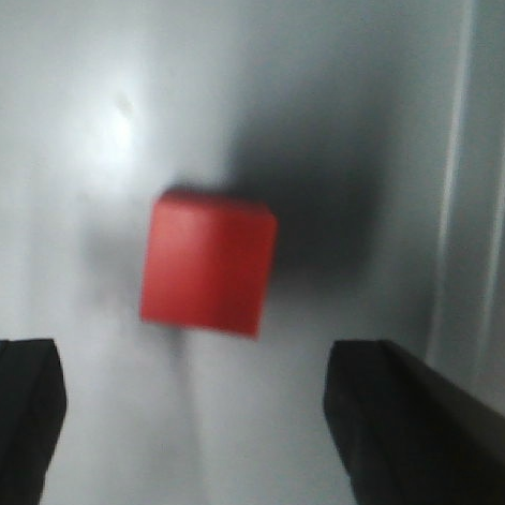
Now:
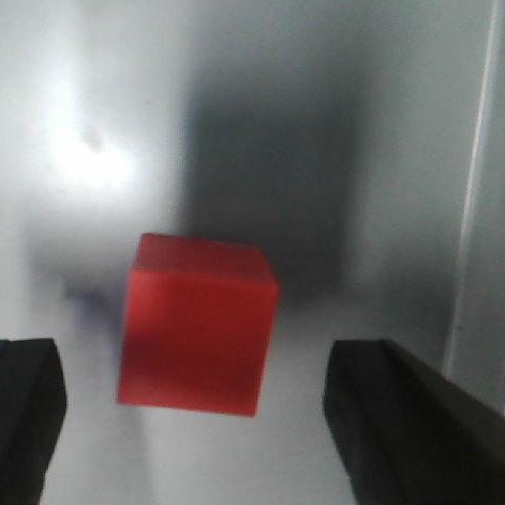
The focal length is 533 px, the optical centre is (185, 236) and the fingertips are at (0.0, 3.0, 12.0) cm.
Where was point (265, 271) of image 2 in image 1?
[266, 212]
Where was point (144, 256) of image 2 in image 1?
[164, 198]
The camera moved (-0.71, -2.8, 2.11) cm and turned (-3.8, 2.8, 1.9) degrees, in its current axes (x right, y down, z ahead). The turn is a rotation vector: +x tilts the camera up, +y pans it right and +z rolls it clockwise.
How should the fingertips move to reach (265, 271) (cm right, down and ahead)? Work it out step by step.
Match in image 1: (266, 212)
Lens distortion: small
With the camera's turn undone = (266, 212) rotated by (3.8, -2.8, -1.9) degrees = (238, 174)
Parallax in y = 174 − 271 = -97 px
Pixels from centre = 174 − 236 = -62 px
Depth = (focal length × move down − pixels from centre × move ahead) / parallax = (533 × (-2.8) − (-62) × 2.11) / (-97) = (-1492.4 − (-130.82)) / (-97) = -1361.58 / (-97) = 14.0 cm
Right of the camera = (x − centre x) × depth / focal length = (265 − 185) × 14.0 / 533 = 2.1 cm
Down from the camera = (y − centre y) × depth / focal length = (271 − 236) × 14.0 / 533 = 0.9 cm
From the fingertips = (right, down, depth) − fingertips = (2.1, 0.9, 14.0) − (0.0, 3.0, 12.0) = (2.1, -2.1, 2.0) cm
Would the fingertips close on that exact spot? no
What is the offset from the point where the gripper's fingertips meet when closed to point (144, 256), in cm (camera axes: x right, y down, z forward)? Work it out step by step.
Match in image 1: (164, 198)
Lens distortion: small
With the camera's turn undone = (164, 198) rotated by (3.8, -2.8, -1.9) degrees = (136, 163)
Parallax in y = 163 − 256 = -93 px
Pixels from centre = 163 − 236 = -73 px
Depth = (focal length × move down − pixels from centre × move ahead) / parallax = (533 × (-2.8) − (-73) × 2.11) / (-93) = (-1492.4 − (-154.03)) / (-93) = -1338.37 / (-93) = 14.4 cm
Right of the camera = (x − centre x) × depth / focal length = (144 − 185) × 14.4 / 533 = -1.1 cm
Down from the camera = (y − centre y) × depth / focal length = (256 − 236) × 14.4 / 533 = 0.5 cm
From the fingertips = (right, down, depth) − fingertips = (-1.1, 0.5, 14.4) − (0.0, 3.0, 12.0) = (-1.1, -2.5, 2.4) cm
Would the fingertips close on that exact spot? no
